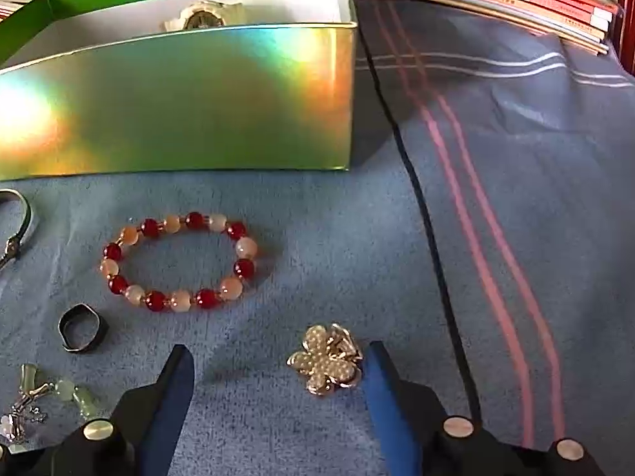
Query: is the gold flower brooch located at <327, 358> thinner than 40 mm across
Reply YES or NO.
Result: YES
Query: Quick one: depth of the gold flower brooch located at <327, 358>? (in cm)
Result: 12.5 cm
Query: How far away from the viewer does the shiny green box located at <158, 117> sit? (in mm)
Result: 164 mm
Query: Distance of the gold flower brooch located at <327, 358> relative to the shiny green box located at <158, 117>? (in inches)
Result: 4.9 in
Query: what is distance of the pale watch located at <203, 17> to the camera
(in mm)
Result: 253 mm
